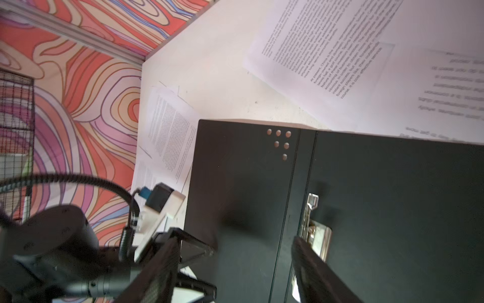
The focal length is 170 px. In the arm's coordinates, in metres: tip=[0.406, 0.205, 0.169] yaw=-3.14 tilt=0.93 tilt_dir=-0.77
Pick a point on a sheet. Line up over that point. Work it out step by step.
Sheet: at (316, 54)
Spot straight below the gripper: (318, 207)
Offset right in the image ≈ 0.010 m
Offset up in the image ≈ 0.182 m
Image right, in the arm's axes = (cos(yaw), sin(yaw)) = (cos(-3.14), sin(-3.14)) = (-1.000, -0.002)
Image up, in the arm's axes = (-sin(yaw), cos(yaw)) = (0.002, -1.000)
Move = offset right × image right + offset up × image up = 0.010 × (-1.000, -0.002) + 0.182 × (0.002, -1.000) = (-0.010, -0.182) m
Target = tip + move = (0.406, 0.205) + (-0.010, -0.182) = (0.396, 0.023) m
Distance to move = √((-0.010)² + (-0.182)²) = 0.182 m
Already lined up (within 0.02 m)? 0.182 ≥ 0.02, so no
